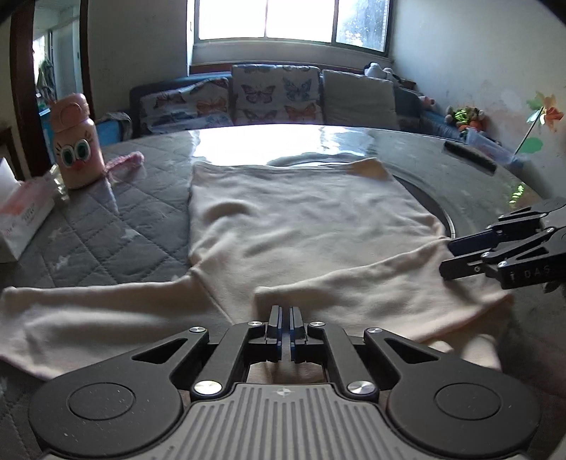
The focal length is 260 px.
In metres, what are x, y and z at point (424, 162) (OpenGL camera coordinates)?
(0.275, 0.171, -0.450)

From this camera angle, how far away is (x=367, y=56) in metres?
2.12

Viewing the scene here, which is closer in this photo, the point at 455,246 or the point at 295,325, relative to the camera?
the point at 295,325

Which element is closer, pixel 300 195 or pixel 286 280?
pixel 286 280

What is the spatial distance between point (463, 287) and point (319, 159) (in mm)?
291

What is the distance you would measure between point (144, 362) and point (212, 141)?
462 millimetres

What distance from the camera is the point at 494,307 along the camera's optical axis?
0.17 m

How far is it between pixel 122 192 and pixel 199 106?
4.630 feet

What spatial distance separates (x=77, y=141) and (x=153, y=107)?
1.41 m

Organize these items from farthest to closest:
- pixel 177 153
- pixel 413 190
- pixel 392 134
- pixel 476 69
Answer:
pixel 476 69
pixel 392 134
pixel 177 153
pixel 413 190

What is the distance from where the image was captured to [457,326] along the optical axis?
15.3 centimetres

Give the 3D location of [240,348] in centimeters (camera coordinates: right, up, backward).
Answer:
(-1.5, -3.3, -8.3)

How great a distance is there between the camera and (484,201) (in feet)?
1.17

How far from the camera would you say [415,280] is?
0.21 meters

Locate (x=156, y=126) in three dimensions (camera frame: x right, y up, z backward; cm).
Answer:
(-78.1, 74.6, -133.7)

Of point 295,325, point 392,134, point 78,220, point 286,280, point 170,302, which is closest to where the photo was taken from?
point 295,325

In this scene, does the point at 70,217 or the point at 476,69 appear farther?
the point at 476,69

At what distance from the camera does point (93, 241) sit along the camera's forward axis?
8.90 inches

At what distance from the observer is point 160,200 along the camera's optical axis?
28.8cm

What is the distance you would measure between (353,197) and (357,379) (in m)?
0.28

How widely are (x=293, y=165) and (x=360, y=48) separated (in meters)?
2.76

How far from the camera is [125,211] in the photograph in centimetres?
27.0

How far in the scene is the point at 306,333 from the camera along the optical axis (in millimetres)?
108
